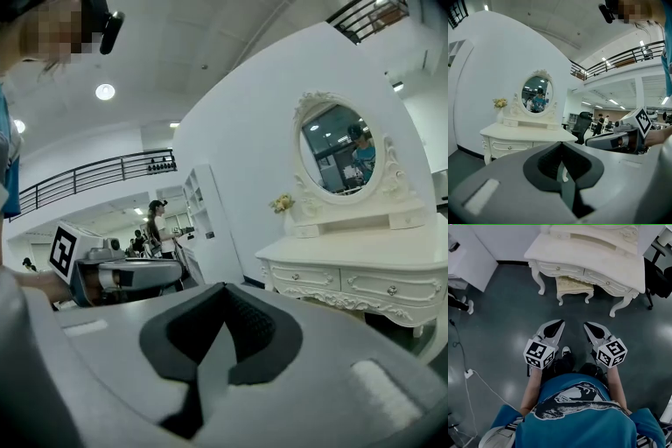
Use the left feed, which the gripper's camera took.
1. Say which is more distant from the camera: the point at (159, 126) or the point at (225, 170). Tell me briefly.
the point at (159, 126)
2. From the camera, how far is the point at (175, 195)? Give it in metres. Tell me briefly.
Close to 4.06 metres.
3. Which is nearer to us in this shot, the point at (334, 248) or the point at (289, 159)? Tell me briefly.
Closer: the point at (334, 248)
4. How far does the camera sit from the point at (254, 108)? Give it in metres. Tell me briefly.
0.87 metres or so.
